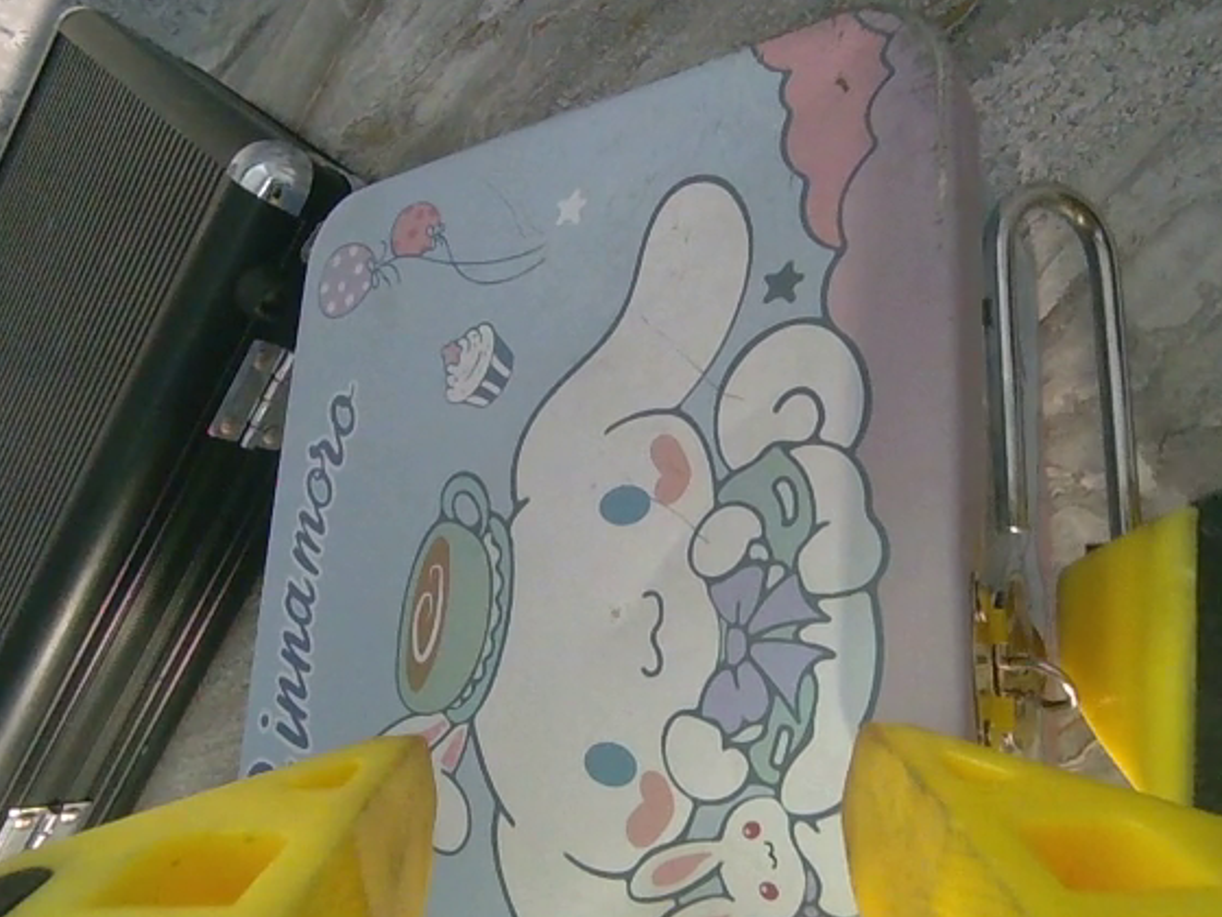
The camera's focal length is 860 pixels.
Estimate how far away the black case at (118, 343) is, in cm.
27.6
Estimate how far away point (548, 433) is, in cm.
13.5
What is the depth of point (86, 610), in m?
0.257
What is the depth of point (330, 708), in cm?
15.3
